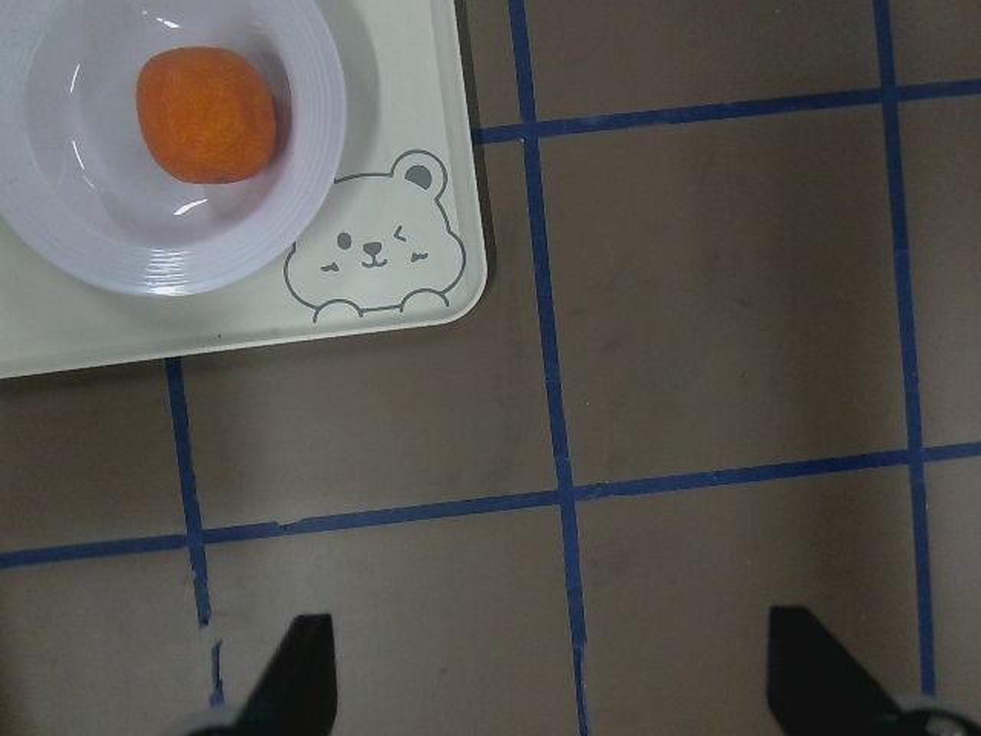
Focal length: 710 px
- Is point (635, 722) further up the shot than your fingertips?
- No.
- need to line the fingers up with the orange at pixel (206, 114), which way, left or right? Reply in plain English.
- Left for the orange at pixel (206, 114).
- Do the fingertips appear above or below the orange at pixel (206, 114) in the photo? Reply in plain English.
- The fingertips appear below the orange at pixel (206, 114) in the photo.
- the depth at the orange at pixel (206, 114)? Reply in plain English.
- It's roughly 40.2 cm from the lens.
